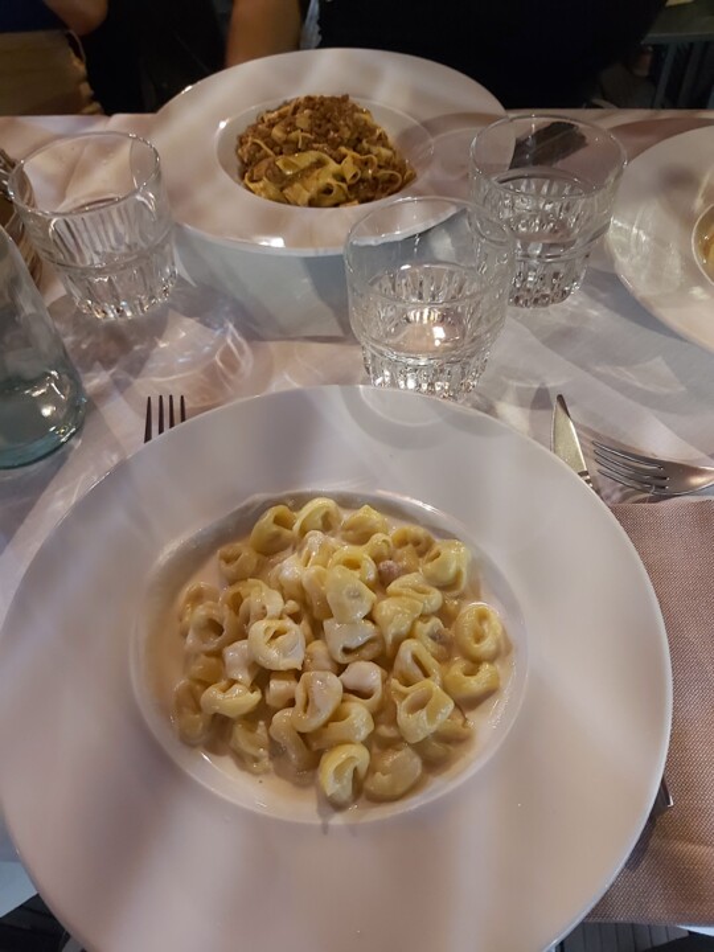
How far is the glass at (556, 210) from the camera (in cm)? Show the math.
Edges: (547, 114), (547, 306)
Physical size across the view ≈ 12.1 cm
Size in pixels = 306 - 114 = 192 px
Focal length ≈ 710 px
Distance = focal length × physical size / size in pixels = 710 × 12.1 / 192 = 44.7 cm
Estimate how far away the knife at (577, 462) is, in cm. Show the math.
Edges: (555, 397), (665, 808)
Physical size across the view ≈ 20.5 cm
Size in pixels = √((665 - 555)² + (808 - 397)²) = 425 px
Distance = focal length × physical size / size in pixels = 710 × 20.5 / 425 = 34.2 cm
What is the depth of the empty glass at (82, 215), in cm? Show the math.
Edges: (97, 131), (98, 319)
Physical size across the view ≈ 12.2 cm
Size in pixels = √((98 - 97)² + (319 - 131)²) = 188 px
Distance = focal length × physical size / size in pixels = 710 × 12.2 / 188 = 46.1 cm
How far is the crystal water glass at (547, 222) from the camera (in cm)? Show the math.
Edges: (547, 114), (547, 306)
Physical size across the view ≈ 12.1 cm
Size in pixels = 306 - 114 = 192 px
Distance = focal length × physical size / size in pixels = 710 × 12.1 / 192 = 44.7 cm
